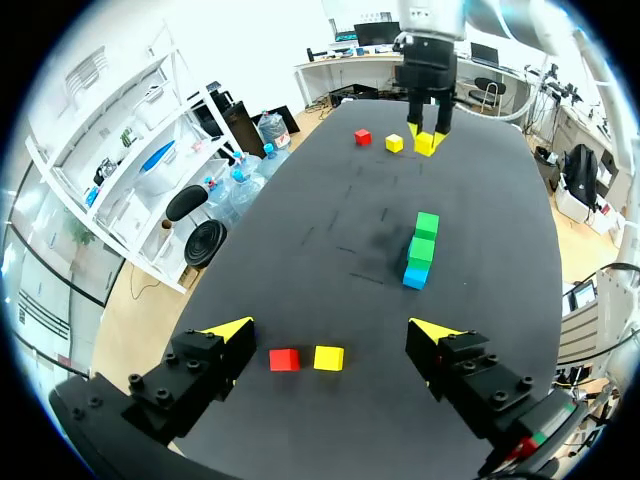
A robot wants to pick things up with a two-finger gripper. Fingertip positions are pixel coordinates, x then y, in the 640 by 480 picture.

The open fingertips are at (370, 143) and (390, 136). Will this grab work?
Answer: No

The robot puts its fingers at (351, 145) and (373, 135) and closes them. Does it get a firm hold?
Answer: Yes

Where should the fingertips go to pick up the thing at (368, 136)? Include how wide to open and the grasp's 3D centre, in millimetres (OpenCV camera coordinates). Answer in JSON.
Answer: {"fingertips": [[349, 145], [376, 135]], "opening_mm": 81, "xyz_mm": [87, -269, 491]}

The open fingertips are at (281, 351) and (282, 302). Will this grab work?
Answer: No

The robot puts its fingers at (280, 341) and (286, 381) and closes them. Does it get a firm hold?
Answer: Yes

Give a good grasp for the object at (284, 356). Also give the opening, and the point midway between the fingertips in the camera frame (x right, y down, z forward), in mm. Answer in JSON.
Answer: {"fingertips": [[286, 375], [289, 345]], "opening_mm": 46, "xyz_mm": [-59, 162, 259]}

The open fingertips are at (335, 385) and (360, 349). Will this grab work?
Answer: No

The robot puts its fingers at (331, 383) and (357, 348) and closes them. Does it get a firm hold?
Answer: No

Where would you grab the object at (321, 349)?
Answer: [[312, 357], [351, 358]]

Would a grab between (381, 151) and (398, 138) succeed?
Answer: Yes

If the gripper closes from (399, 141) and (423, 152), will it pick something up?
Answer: No

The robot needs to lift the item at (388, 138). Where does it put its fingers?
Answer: [[383, 141], [407, 151]]

